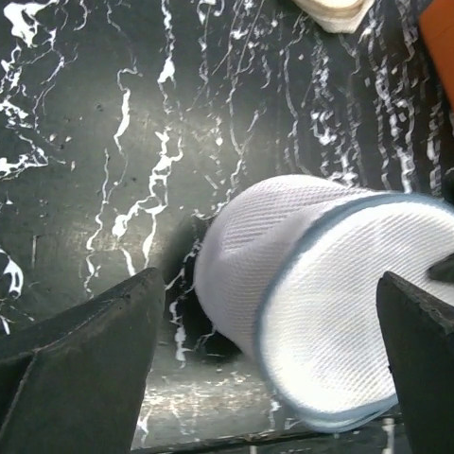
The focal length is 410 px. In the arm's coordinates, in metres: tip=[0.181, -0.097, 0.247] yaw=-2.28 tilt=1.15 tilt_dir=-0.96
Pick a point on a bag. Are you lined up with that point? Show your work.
Bag: pixel (326, 293)
Where the gripper would land, going straight down: (140, 301)
Gap right in the image ≈ 0.075 m
Gap up in the image ≈ 0.001 m
Image right, in the arm's axes = (cos(yaw), sin(yaw)) = (cos(-2.28), sin(-2.28)) = (-0.651, -0.759)
Image up, in the arm's axes = (-sin(yaw), cos(yaw)) = (0.759, -0.651)
Move = gap right × image right + gap up × image up = 0.075 × (-0.651, -0.759) + 0.001 × (0.759, -0.651) = (-0.048, -0.058) m
Goal = tip + move = (0.181, -0.097) + (-0.048, -0.058) = (0.133, -0.155) m
Distance to move = √((-0.048)² + (-0.058)²) = 0.075 m
Lined up (within 0.02 m)? 0.075 ≥ 0.02, so no
